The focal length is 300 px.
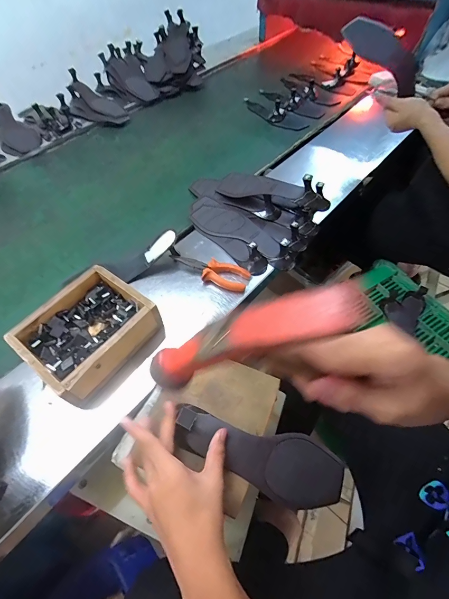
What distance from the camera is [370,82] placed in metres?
1.06

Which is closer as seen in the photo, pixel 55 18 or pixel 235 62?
pixel 235 62

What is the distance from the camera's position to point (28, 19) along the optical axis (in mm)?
1410

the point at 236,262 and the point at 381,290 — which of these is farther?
the point at 381,290

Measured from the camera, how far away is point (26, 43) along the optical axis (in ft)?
4.74

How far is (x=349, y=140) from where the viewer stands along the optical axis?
0.81 m

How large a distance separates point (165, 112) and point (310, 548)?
1358 millimetres

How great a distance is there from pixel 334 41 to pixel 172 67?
70.3 centimetres

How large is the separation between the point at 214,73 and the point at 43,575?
163.5 cm

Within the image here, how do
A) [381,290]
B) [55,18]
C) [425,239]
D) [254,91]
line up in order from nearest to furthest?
[425,239]
[381,290]
[254,91]
[55,18]

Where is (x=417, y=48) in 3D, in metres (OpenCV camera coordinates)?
(0.710, -0.925, 1.090)

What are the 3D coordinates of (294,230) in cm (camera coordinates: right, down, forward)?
(14.0, -13.9, 59.1)

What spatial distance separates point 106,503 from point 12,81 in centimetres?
196.5

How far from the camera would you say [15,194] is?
29.23 inches

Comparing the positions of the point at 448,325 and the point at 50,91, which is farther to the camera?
the point at 50,91

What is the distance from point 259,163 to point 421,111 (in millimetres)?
377

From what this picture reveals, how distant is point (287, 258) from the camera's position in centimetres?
57.5

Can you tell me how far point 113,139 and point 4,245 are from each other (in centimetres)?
44.8

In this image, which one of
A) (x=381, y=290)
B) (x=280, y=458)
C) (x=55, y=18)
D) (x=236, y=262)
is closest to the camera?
(x=280, y=458)

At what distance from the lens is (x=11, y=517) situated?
0.40 metres

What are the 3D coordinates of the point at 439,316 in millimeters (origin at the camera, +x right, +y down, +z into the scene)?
(561, 43, 771)

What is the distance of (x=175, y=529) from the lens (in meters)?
0.29

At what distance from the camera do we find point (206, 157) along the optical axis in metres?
0.78
